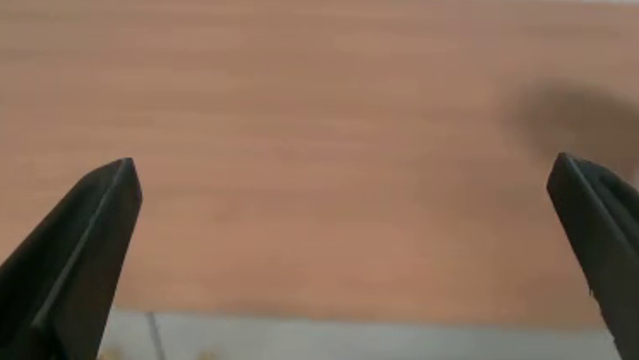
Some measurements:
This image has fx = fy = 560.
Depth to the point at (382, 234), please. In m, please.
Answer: Roughly 0.442m from the viewpoint.
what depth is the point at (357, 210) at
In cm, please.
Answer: The depth is 46.2cm.
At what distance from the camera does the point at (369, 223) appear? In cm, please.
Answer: It's 45.0cm away.
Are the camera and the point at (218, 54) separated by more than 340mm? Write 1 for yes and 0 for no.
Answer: 1
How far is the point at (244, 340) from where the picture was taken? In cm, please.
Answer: It's about 40.3cm away.
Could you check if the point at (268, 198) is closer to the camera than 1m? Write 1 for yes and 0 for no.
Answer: 1
